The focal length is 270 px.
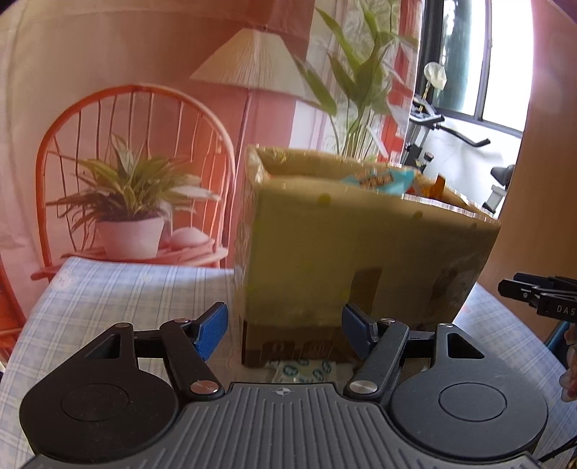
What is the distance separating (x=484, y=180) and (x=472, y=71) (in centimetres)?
81.4

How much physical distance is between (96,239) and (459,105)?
1.957 metres

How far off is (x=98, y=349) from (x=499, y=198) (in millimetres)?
1149

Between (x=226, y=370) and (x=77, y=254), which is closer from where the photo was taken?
(x=226, y=370)

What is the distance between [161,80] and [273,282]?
1.258ft

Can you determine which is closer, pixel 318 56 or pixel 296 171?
pixel 296 171

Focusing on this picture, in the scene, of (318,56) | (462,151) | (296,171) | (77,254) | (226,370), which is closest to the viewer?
(226,370)

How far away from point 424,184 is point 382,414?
1.354ft

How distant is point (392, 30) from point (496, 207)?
2.451 feet

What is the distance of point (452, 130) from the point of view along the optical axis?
3.837ft

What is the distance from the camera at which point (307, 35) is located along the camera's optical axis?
0.420 m

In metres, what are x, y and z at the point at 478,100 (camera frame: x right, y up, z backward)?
(1.182, 0.867, -1.125)

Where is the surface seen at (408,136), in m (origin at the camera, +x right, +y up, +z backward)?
(0.701, 0.598, -1.295)

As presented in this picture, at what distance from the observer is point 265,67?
428mm

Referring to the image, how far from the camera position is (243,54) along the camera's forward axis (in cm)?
39.3

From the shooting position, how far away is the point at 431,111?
1185 millimetres

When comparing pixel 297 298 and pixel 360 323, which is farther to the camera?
pixel 297 298

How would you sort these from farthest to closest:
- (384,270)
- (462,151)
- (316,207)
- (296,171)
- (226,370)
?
1. (462,151)
2. (296,171)
3. (226,370)
4. (384,270)
5. (316,207)

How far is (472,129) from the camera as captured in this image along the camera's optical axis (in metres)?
1.099

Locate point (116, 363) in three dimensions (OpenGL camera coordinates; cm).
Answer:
(-4.9, -3.5, -6.2)

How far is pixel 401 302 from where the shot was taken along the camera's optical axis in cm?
26.2

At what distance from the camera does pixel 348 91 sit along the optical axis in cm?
53.6

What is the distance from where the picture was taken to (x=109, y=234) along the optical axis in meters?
0.435
